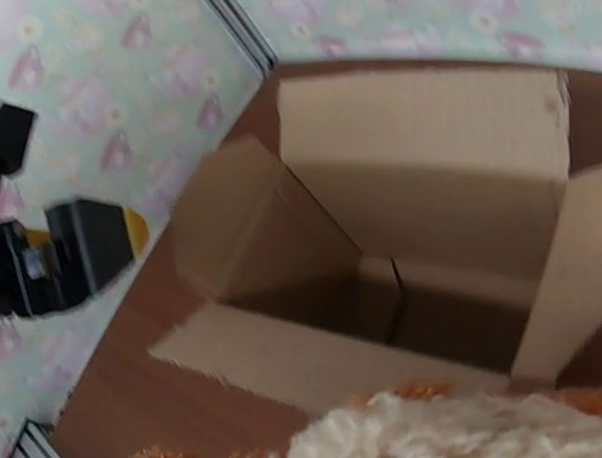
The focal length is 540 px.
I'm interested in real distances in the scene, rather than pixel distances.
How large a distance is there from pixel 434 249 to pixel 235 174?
192 millimetres

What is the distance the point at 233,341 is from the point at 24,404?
0.54m

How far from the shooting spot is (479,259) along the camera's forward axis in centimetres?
45.4

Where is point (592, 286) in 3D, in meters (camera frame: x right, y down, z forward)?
(0.150, 0.026, 0.245)

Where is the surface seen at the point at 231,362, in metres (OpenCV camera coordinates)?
(-0.044, 0.082, 0.323)

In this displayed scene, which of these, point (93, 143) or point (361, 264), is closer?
point (361, 264)

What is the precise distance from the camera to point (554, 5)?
1.802 ft

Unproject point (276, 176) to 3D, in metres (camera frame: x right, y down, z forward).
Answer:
(-0.020, -0.042, 0.432)

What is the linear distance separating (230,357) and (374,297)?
0.743 ft

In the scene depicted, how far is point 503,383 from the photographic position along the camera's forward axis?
25.6 centimetres

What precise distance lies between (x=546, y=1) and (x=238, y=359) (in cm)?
54.4

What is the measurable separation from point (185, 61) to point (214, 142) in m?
0.15

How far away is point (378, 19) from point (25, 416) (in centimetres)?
79.2

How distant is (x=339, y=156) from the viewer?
41.8 centimetres

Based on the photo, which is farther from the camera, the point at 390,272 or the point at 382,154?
the point at 390,272

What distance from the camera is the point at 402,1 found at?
0.68m

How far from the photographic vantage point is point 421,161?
37.5 cm

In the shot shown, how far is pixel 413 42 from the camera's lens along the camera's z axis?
0.74 metres

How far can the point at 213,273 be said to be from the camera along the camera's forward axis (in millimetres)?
403

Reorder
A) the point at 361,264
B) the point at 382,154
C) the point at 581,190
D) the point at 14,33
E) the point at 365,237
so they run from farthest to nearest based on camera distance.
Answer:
the point at 14,33 → the point at 361,264 → the point at 365,237 → the point at 382,154 → the point at 581,190

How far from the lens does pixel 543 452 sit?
0.08 m

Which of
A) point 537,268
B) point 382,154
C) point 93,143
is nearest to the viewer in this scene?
point 382,154

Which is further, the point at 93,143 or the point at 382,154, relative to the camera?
the point at 93,143
